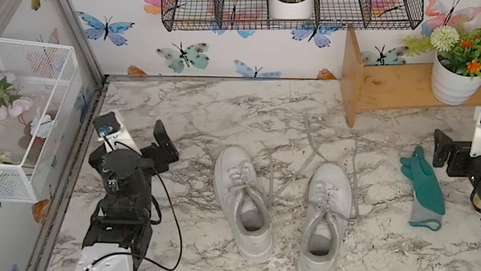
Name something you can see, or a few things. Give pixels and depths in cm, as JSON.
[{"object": "wooden shelf stand", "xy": [367, 87], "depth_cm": 113.0}, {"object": "white wire mesh basket", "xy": [23, 96], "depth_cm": 76.6}, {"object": "white pot orange flowers", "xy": [462, 60], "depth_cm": 99.9}]
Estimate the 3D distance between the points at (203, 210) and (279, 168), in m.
0.20
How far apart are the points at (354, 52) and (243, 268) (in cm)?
53.0
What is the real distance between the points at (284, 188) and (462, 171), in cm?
39.6
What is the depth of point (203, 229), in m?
0.95
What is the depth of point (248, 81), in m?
1.26
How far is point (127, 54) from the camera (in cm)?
121.1
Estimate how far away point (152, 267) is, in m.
0.89
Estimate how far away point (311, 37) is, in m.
1.16
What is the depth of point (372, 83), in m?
1.12
